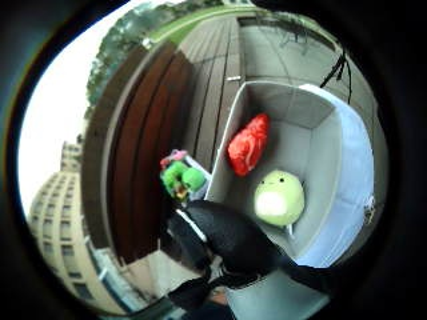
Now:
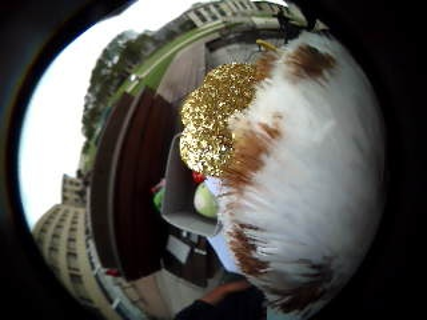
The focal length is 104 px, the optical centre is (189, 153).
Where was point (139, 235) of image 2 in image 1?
[137, 214]
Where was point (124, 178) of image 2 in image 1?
[126, 145]
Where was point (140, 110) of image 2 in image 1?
[156, 63]
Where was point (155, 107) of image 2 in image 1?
[175, 63]
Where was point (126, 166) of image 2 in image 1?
[129, 130]
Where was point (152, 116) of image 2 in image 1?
[170, 73]
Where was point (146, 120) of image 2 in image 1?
[161, 76]
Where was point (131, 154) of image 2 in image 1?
[137, 115]
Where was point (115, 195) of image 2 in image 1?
[112, 167]
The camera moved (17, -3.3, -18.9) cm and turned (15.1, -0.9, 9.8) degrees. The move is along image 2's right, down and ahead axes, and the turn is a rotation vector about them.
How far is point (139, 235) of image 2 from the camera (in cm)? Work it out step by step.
In image 1: (137, 214)
Lens distortion: too large to triangulate
Estimated depth ≈ 79.5 cm
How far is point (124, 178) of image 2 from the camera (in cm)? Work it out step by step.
In image 1: (126, 145)
Lens distortion: too large to triangulate
Estimated depth ≈ 86.4 cm
